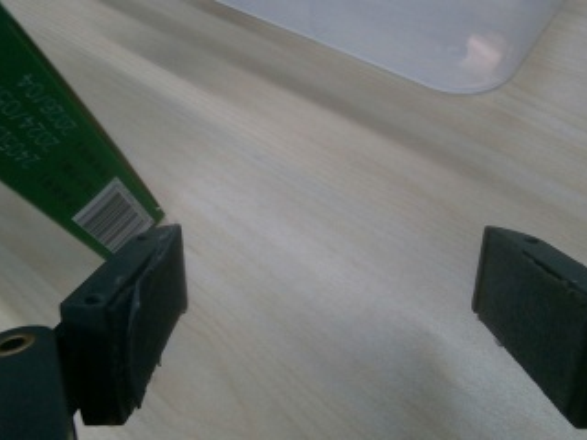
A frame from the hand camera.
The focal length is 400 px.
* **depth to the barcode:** 13.6 cm
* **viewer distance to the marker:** can't see any marker
